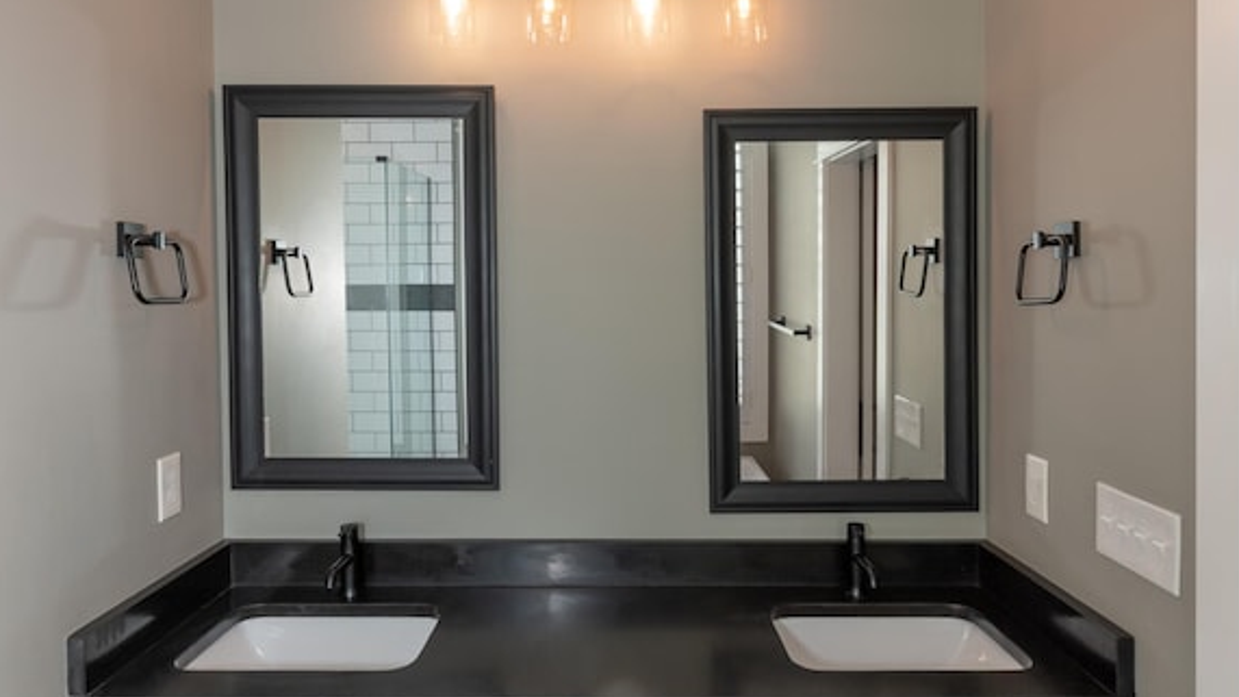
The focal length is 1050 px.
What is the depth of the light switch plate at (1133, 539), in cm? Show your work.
Endpoints: (1098, 482), (1179, 596)
Physical size ~ 22.7 cm
Size in the image = sqrt((1179 - 1098)**2 + (596 - 482)**2) = 140 px
Distance = focal length * physical size / size in the image = 1050 * 22.7 / 140 = 170.2 cm
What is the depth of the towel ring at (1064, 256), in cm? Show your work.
Endpoints: (1054, 225), (1054, 307)
Physical size ~ 15.1 cm
Size in the image = 307 - 225 = 82 px
Distance = focal length * physical size / size in the image = 1050 * 15.1 / 82 = 193.4 cm
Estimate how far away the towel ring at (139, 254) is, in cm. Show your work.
Endpoints: (146, 225), (146, 307)
Physical size ~ 15.4 cm
Size in the image = 307 - 225 = 82 px
Distance = focal length * physical size / size in the image = 1050 * 15.4 / 82 = 197.2 cm
